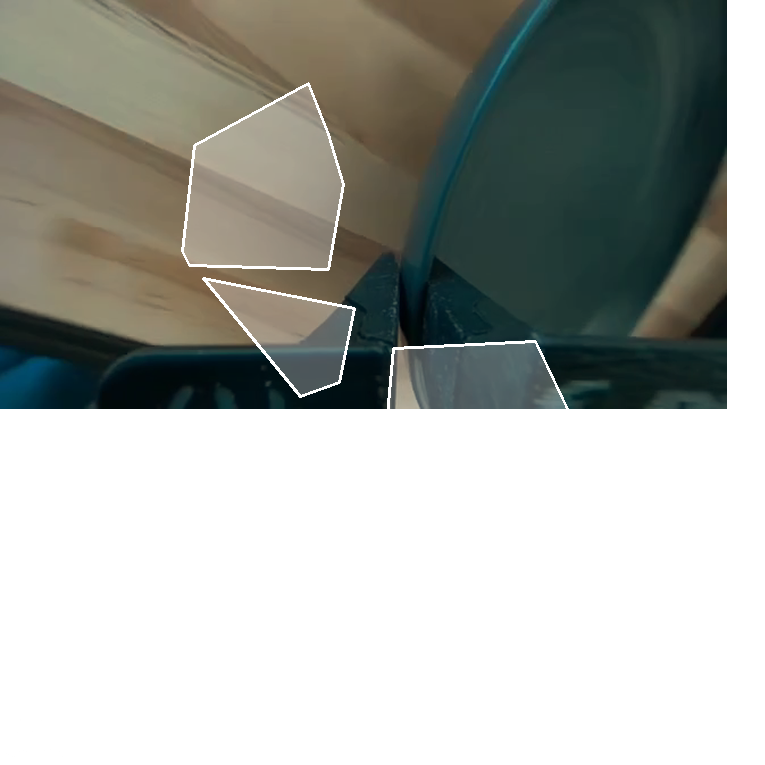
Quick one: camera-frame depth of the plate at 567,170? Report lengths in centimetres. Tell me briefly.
Around 14.2 cm.
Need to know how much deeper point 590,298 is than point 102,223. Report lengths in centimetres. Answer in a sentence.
I'd say 2.5 cm.
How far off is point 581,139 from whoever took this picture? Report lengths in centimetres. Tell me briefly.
13.9 cm, roughly.
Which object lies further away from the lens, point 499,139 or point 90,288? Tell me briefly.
Point 90,288, by depth.
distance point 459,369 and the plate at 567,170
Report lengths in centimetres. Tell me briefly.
Roughly 10.8 cm.
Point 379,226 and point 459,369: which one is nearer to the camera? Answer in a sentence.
Point 459,369 is nearer.
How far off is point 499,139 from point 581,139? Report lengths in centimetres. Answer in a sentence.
The distance is about 4.6 cm.
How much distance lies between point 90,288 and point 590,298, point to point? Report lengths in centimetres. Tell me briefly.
About 22.8 cm apart.
